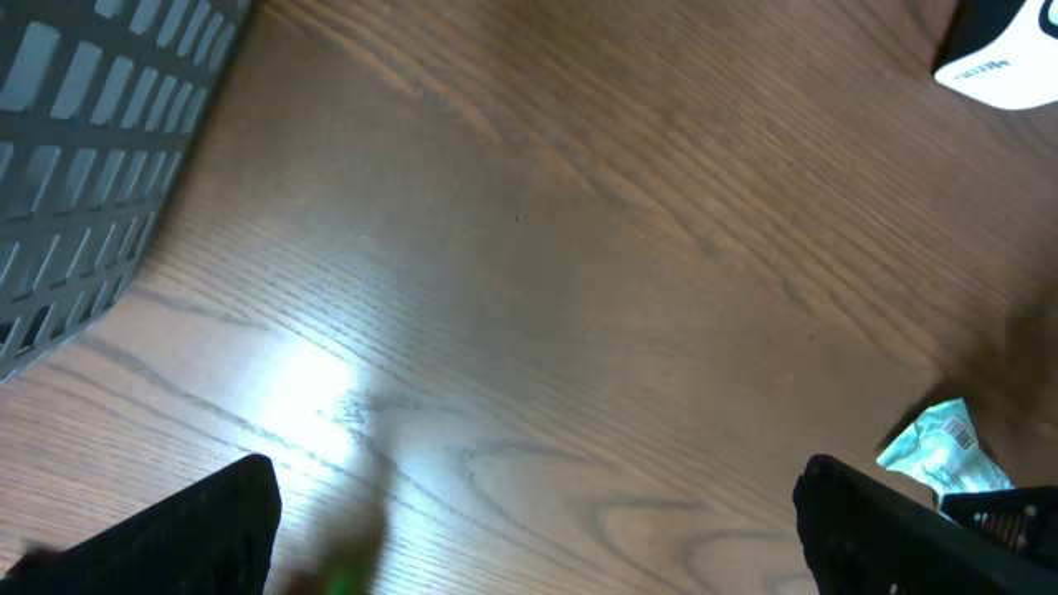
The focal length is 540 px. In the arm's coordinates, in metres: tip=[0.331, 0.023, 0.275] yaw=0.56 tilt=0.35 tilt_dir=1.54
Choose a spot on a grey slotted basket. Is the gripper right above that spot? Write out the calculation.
Grey slotted basket: pixel (111, 63)
Spot straight below the gripper: (449, 278)
Error right in the picture: about -0.126 m
Error up in the picture: about 0.099 m
Picture right, in the arm's axes = (cos(yaw), sin(yaw)) = (cos(0.56), sin(0.56)) = (0.847, 0.531)
Picture up, in the arm's axes = (-sin(yaw), cos(yaw)) = (-0.531, 0.847)
Move = error right * picture right + error up * picture up = -0.126 * (0.847, 0.531) + 0.099 * (-0.531, 0.847) = (-0.159, 0.017) m
New position = tip + move = (0.331, 0.023) + (-0.159, 0.017) = (0.172, 0.040) m
Distance to move = sqrt((-0.159)^2 + 0.017^2) = 0.160 m
Lined up (within 0.02 m)? 0.160 >= 0.02, so no
